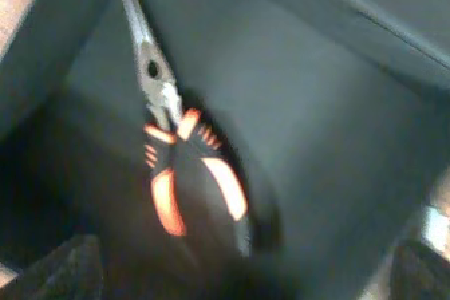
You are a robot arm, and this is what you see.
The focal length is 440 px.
Prompt: Does the TCP fall short of the pliers at pixel (x=197, y=184) after 40 cm along its heading?
1: No
2: Yes
Response: 1

Prompt: sideways offset the pliers at pixel (x=197, y=184) vs gripper
1: 3 cm to the left
2: 3 cm to the right
Response: 1

